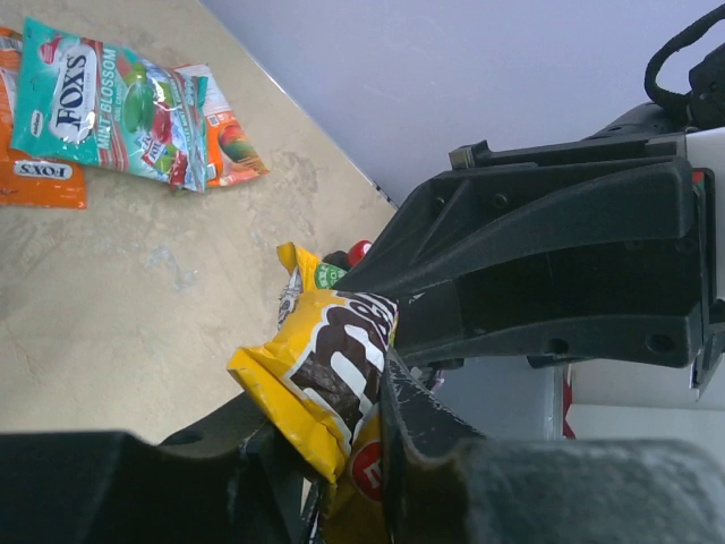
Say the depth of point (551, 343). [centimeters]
16.2
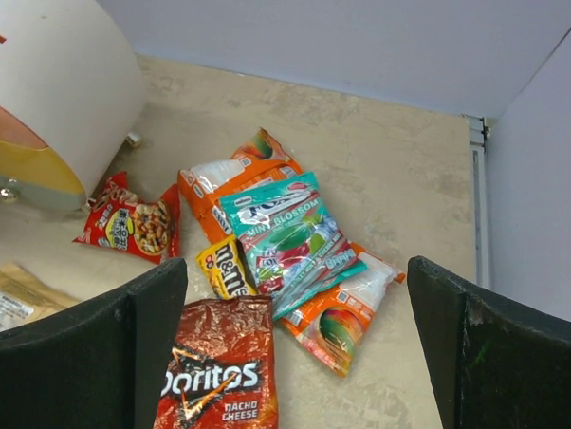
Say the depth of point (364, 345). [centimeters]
45.8
